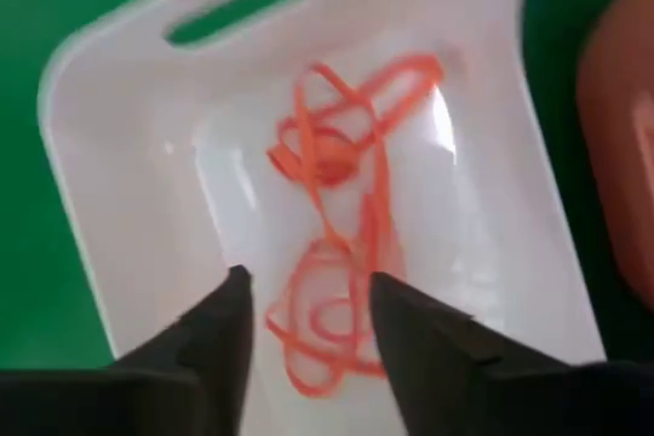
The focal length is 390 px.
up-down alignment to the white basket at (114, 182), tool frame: Up 1.8 centimetres.
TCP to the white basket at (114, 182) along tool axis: 4.3 centimetres.
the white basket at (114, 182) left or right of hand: Left.
